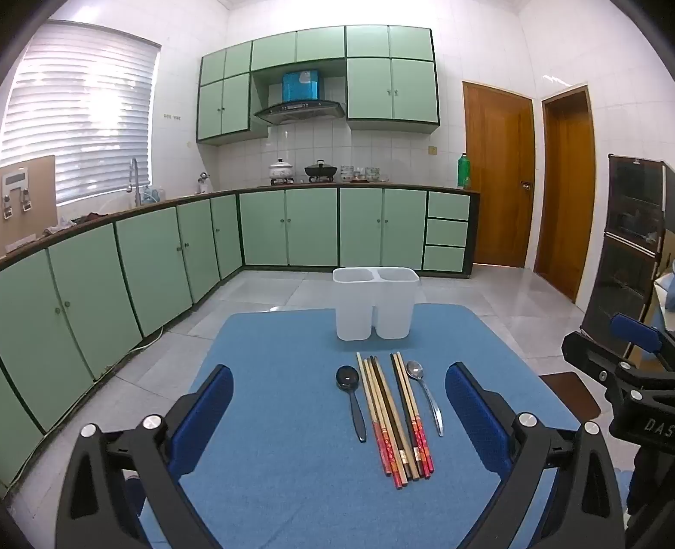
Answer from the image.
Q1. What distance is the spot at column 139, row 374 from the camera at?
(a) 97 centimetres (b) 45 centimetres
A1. a

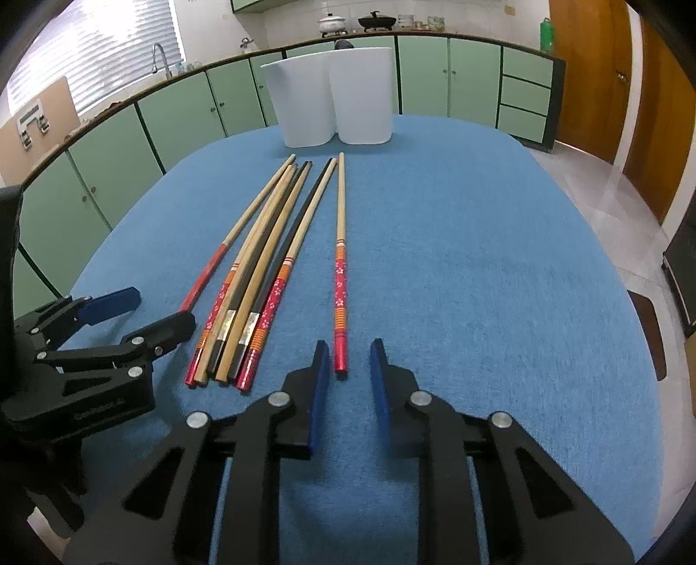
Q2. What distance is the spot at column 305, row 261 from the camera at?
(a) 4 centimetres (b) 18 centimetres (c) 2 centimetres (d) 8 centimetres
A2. b

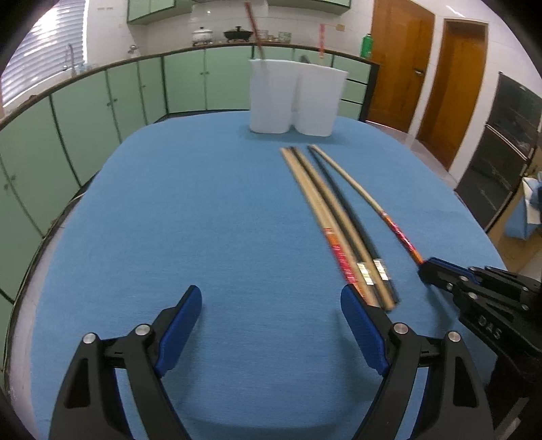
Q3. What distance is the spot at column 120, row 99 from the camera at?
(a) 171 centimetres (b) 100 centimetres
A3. b

